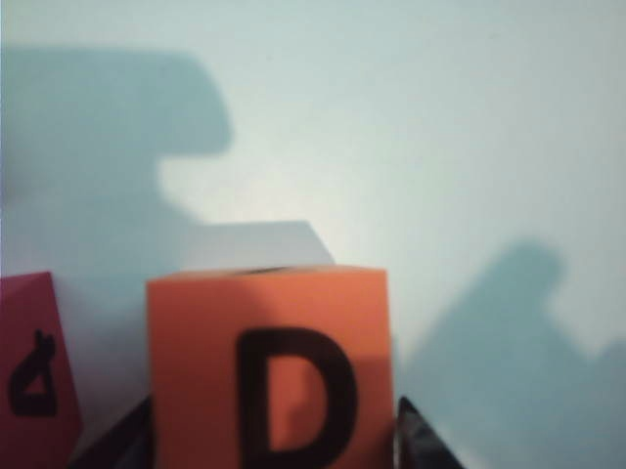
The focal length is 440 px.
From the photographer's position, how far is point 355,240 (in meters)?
0.149

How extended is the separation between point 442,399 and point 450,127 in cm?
9.9

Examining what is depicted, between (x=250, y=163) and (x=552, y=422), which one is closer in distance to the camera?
(x=250, y=163)

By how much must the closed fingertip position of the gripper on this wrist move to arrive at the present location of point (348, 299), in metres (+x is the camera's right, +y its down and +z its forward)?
(0.015, -0.024, 0.000)

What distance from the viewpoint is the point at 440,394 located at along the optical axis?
0.166 meters

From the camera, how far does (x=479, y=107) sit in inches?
6.09

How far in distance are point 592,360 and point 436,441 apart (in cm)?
13.3

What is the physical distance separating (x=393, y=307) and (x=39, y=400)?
10.6 centimetres

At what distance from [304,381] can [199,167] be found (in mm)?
74

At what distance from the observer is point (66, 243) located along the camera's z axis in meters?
0.128

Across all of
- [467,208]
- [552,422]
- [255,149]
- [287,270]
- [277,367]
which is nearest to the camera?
[277,367]

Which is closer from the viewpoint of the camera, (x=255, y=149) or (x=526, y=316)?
(x=255, y=149)

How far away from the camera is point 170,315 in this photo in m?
0.089

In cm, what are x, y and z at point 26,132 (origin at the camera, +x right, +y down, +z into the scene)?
(-8.0, -2.8, 12.2)

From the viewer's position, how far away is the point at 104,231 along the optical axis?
5.11 inches

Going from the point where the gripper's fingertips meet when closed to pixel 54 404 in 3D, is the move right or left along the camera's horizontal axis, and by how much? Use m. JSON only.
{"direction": "left", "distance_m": 0.060}

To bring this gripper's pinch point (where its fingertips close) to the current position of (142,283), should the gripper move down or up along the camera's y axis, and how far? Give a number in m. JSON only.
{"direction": "up", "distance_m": 0.023}

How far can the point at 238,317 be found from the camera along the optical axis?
91 millimetres

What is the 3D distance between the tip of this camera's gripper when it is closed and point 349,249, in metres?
0.067

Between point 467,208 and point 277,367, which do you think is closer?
point 277,367

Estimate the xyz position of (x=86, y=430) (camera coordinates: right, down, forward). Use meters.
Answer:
(-0.071, 0.059, 0.135)

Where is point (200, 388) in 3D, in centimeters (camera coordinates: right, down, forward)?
(-2.4, 3.0, 8.8)

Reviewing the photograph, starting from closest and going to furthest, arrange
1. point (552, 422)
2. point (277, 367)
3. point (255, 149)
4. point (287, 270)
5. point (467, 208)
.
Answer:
point (277, 367) < point (287, 270) < point (255, 149) < point (467, 208) < point (552, 422)

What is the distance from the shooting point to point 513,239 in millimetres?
165

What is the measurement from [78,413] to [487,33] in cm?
17.8

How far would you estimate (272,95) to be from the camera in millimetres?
137

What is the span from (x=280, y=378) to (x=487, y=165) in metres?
0.110
